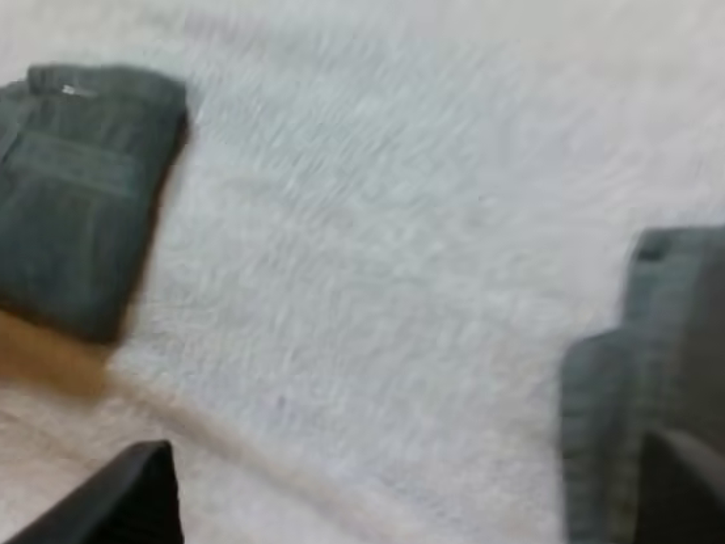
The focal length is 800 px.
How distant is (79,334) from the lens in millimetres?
433

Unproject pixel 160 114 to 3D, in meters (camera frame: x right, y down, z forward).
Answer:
(-0.113, -0.088, 0.450)

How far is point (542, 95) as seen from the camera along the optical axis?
0.348 m

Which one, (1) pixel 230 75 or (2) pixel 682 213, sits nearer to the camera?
(2) pixel 682 213

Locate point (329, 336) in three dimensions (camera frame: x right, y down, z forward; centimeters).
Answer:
(-1.5, 3.0, 36.9)

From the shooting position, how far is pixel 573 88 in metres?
0.343

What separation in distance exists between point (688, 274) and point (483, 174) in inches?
3.78

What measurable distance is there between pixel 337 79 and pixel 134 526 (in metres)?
0.326

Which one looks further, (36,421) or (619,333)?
(36,421)

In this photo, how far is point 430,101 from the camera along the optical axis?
37.1cm

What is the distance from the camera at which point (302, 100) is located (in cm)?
40.2

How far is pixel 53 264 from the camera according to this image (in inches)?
16.96

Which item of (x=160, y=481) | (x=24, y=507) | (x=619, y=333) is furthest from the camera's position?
(x=24, y=507)

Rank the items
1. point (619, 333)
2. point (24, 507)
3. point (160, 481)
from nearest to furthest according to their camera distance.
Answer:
point (160, 481), point (619, 333), point (24, 507)

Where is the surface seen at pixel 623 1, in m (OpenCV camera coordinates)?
(0.111, -0.115, 0.343)

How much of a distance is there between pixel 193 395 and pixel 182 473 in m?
0.038

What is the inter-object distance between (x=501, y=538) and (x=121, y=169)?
283mm

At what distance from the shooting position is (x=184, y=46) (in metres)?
0.457

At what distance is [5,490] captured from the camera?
1.426ft

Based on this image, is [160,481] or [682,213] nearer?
[160,481]

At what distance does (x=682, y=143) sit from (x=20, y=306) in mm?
346

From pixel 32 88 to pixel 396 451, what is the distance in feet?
1.100

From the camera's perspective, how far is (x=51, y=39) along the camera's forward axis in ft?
1.678
